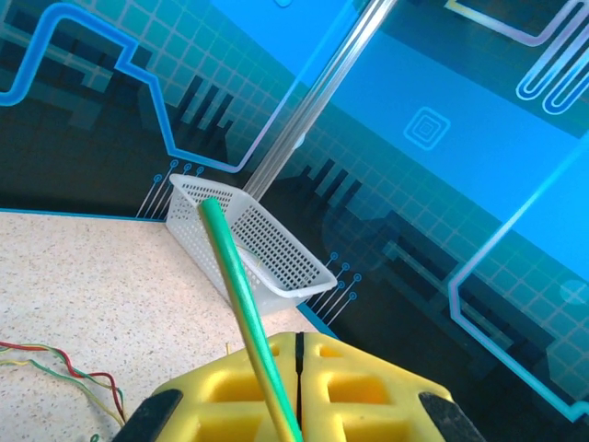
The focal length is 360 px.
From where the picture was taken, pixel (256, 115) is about 78.7 cm away.
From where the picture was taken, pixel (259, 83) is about 72.8 cm away.
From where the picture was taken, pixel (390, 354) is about 76.7 cm away.
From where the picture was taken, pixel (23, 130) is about 47.6 cm away.
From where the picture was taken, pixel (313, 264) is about 80.5 cm away.
